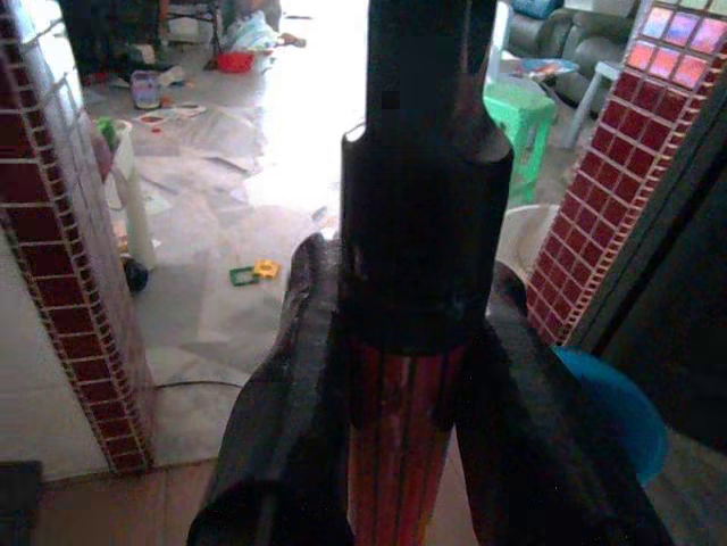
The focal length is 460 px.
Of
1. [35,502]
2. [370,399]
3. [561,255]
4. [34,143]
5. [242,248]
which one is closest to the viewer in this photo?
[370,399]

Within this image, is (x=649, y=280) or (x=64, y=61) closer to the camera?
(x=64, y=61)

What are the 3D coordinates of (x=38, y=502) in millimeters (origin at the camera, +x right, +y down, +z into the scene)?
(-537, 376, 755)

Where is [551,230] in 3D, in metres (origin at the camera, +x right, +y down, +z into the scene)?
(0.394, -0.088, 0.985)

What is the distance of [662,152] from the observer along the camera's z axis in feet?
2.404

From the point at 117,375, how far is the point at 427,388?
2.341 feet

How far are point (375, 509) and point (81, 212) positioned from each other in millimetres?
578

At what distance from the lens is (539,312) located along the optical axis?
104.7 cm

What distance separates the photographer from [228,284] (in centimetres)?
123.4

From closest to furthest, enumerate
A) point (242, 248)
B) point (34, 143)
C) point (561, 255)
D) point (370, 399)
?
point (370, 399), point (34, 143), point (561, 255), point (242, 248)

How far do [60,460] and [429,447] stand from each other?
89.2cm

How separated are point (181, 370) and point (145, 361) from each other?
0.144 m

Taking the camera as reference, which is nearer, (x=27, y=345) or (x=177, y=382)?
(x=27, y=345)

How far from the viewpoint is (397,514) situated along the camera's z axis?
96 millimetres

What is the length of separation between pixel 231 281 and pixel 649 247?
0.973m

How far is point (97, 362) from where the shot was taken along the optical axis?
0.638 metres

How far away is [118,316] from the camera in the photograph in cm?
68.6

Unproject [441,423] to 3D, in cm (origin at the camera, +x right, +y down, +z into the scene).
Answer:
(1.3, 2.7, 8.3)

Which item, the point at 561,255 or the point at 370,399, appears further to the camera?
the point at 561,255

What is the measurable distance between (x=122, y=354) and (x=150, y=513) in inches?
12.29

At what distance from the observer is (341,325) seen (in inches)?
2.88

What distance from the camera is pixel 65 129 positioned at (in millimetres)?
518

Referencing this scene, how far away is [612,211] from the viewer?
832 millimetres
